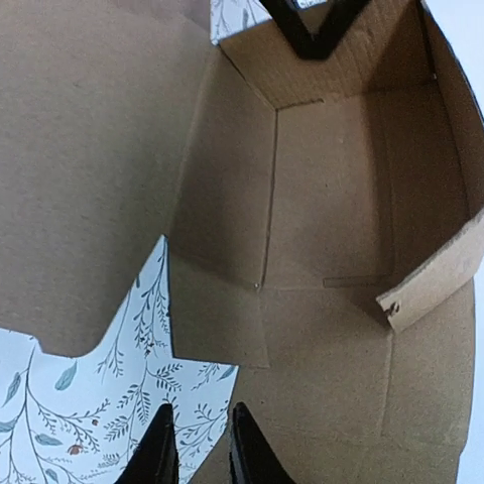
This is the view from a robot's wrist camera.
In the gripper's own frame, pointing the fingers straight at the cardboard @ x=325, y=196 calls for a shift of 6 centimeters right and 4 centimeters up.
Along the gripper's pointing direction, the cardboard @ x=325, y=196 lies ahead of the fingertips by 8 centimeters.
